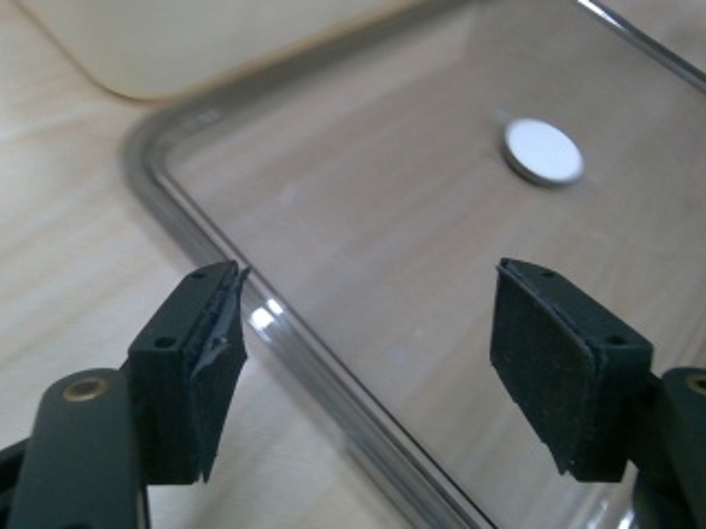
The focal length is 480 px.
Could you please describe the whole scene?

Two dark gripper jaws reach in from the lower left and lower right over a pale surface with a wood-like grain. A transparent tray with a raised, shiny rim lies on the surface, and a flat, round, white object rests inside it. Part of a cream-coloured object with a rounded corner is visible at the upper left.

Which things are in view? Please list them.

A pair of dark gripper jaws, a clear tray, a round white object, part of a cream-coloured object and a pale wood-patterned surface are in view.

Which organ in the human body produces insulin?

The pancreas.

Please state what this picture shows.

The picture shows the two dark jaws of a gripper above a clear tray that holds a round white object on a pale, wood-patterned surface.

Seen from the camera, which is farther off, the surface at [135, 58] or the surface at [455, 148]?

surface at [455, 148]

